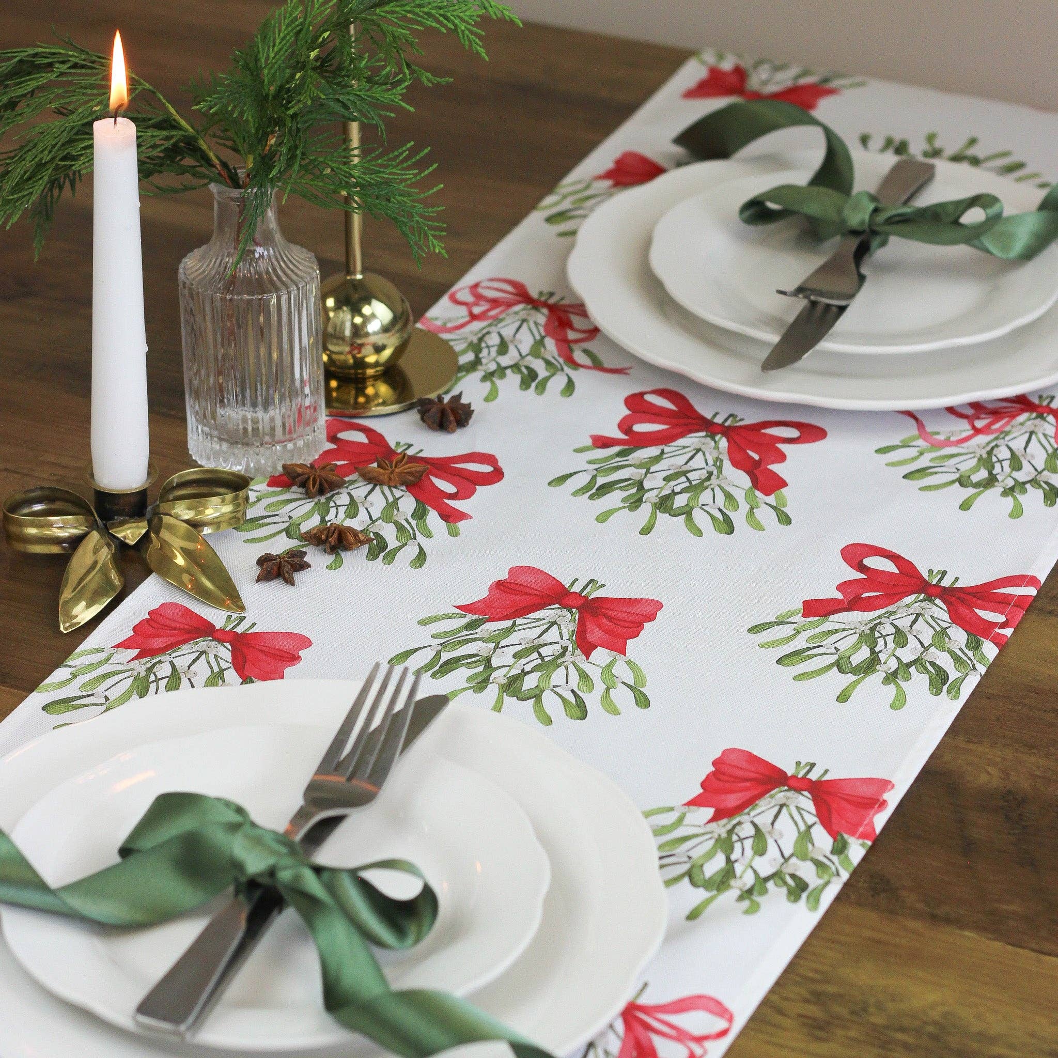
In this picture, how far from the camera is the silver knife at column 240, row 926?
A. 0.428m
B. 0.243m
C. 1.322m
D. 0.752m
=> D. 0.752m
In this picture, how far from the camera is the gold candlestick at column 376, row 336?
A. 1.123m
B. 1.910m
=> A. 1.123m
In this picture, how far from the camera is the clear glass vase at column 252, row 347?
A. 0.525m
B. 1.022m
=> B. 1.022m
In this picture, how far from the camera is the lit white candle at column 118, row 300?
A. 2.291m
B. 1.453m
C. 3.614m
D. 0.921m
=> D. 0.921m
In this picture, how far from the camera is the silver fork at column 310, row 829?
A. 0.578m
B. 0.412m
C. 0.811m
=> C. 0.811m
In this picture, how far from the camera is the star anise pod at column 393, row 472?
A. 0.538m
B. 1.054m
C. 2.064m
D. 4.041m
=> B. 1.054m
